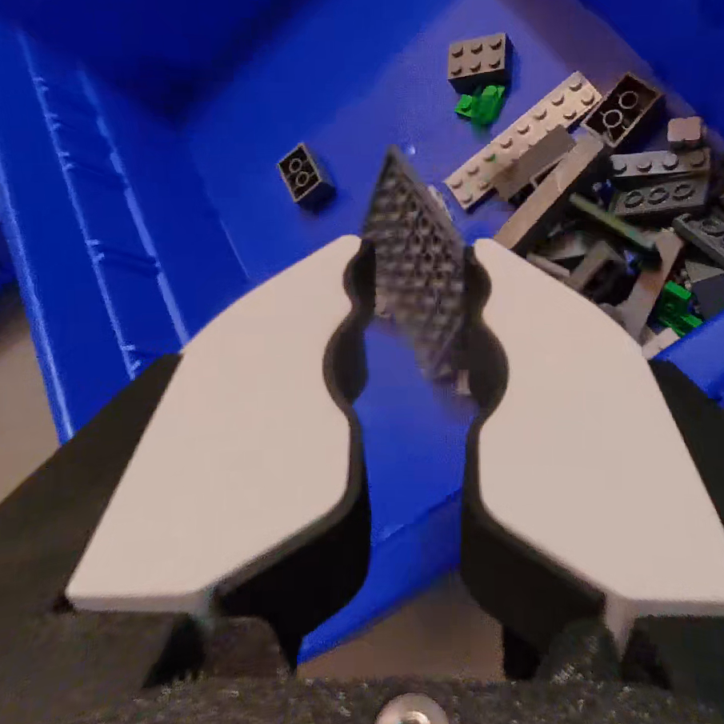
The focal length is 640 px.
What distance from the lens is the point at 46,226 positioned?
228 millimetres

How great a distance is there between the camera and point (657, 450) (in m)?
0.078

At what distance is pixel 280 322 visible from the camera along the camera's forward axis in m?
0.102

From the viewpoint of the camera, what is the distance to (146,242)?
0.855 ft

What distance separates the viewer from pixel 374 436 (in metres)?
0.253

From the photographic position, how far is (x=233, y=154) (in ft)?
1.035

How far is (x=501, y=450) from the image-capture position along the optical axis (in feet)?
0.260
